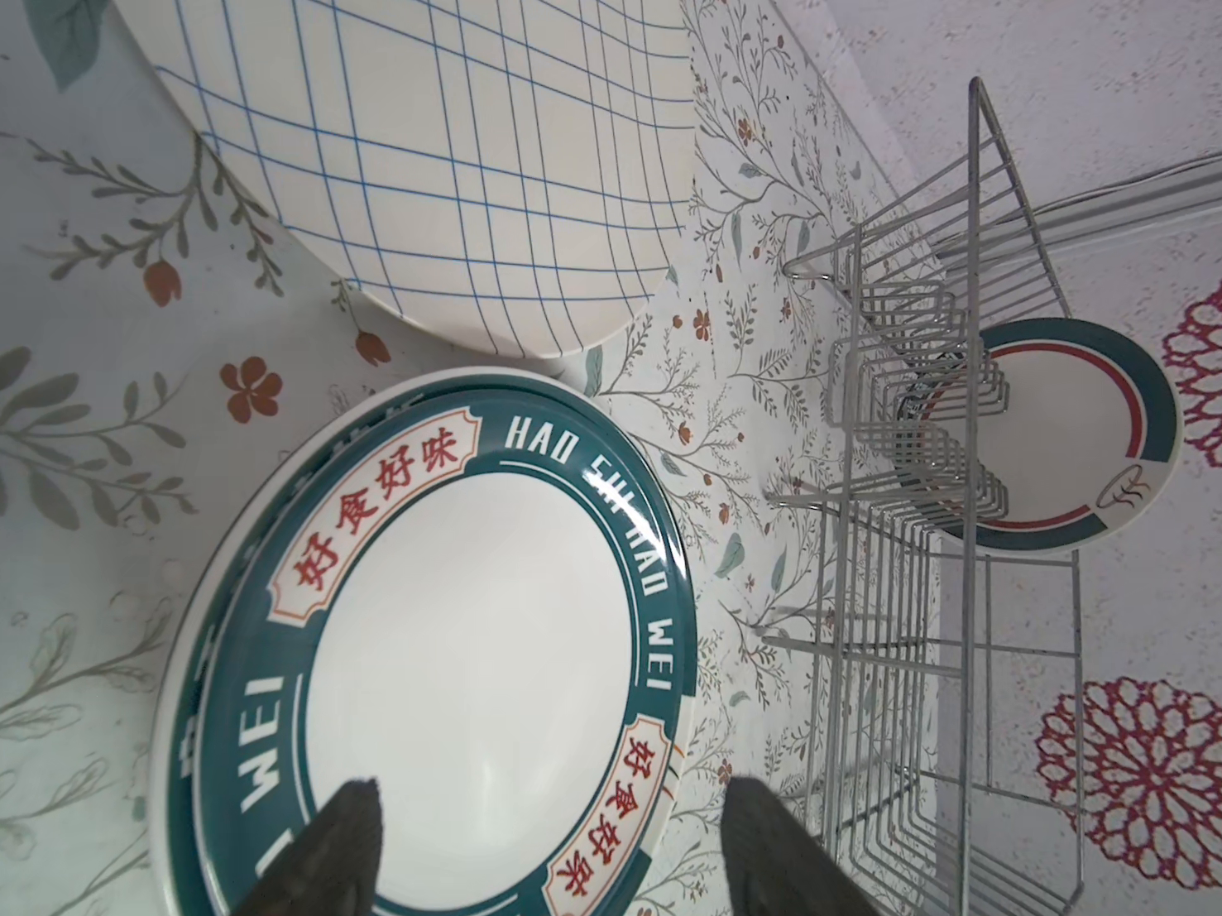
Now find how far the dish rack at (965, 880) is from the plate at (1081, 446).
[a] 337 millimeters [b] 99 millimeters [c] 623 millimeters [d] 182 millimeters

a

Estimate the physical length of the plate at (1081, 446) from the picture.
[a] 52 millimeters [b] 158 millimeters [c] 30 millimeters [d] 90 millimeters

b

distance camera the plate at (1081, 446)
[a] 414 millimeters [b] 1488 millimeters [c] 2822 millimeters [d] 785 millimeters

a

For this image, determine the depth of the dish rack.
[a] 118 millimeters [b] 167 millimeters [c] 236 millimeters [d] 83 millimeters

c

